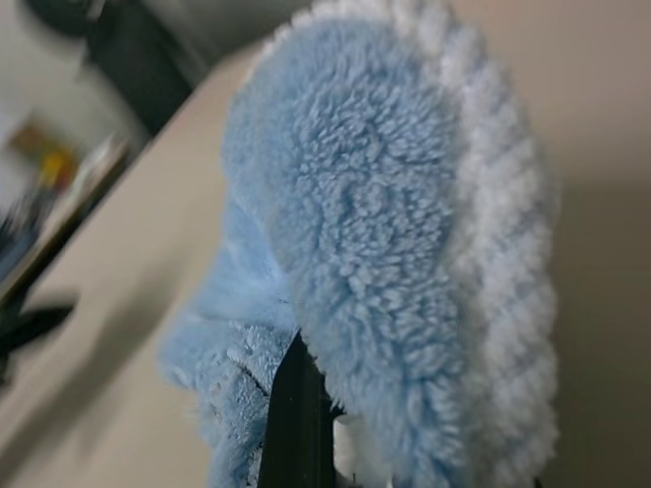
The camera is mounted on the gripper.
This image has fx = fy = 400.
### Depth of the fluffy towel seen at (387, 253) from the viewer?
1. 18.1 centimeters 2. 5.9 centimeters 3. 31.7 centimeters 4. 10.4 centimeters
2

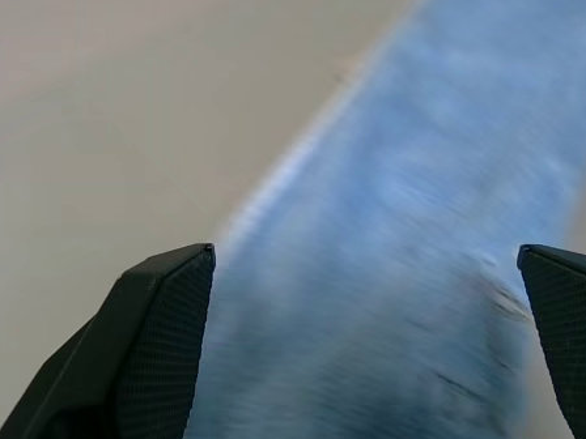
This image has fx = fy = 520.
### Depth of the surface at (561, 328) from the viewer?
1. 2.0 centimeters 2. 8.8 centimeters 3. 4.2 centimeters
2

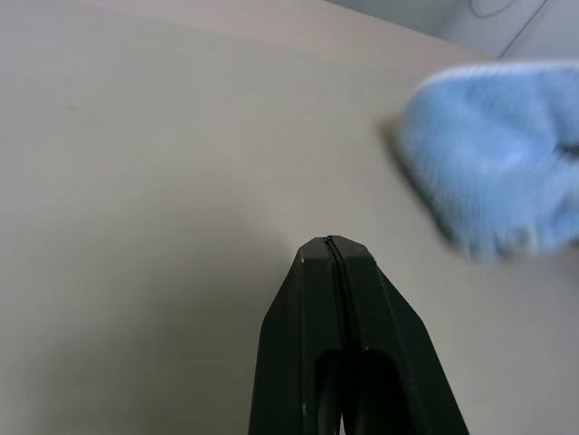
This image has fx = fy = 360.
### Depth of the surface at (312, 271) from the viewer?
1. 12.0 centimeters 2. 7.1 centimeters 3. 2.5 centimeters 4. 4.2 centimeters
2

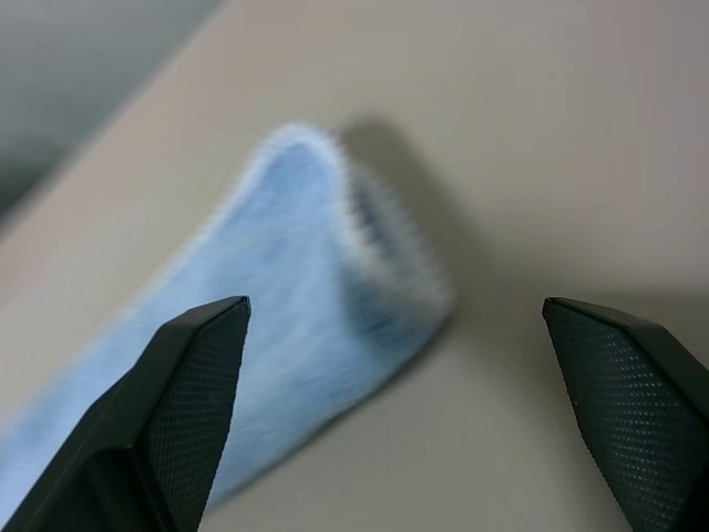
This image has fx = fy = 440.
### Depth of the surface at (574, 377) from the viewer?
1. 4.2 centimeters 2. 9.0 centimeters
2

